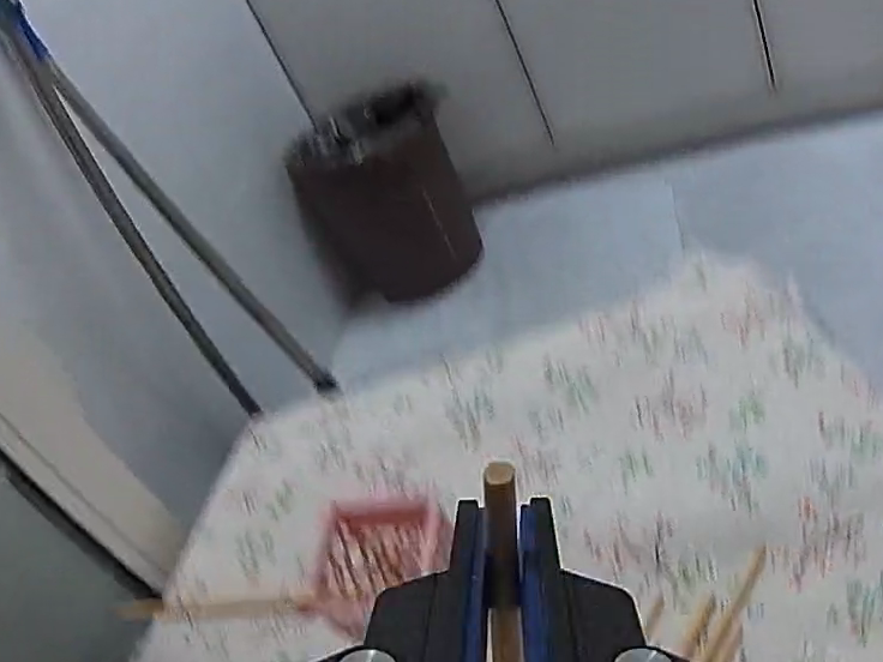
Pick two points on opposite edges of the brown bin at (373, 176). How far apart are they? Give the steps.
Physical size ≈ 35.6 cm
Edge pixels: (351, 104), (416, 299)
Size in the image = √((416 − 351)² + (299 − 104)²) = 206 px
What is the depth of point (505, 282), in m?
1.19
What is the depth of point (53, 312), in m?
0.67
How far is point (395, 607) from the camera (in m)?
0.09
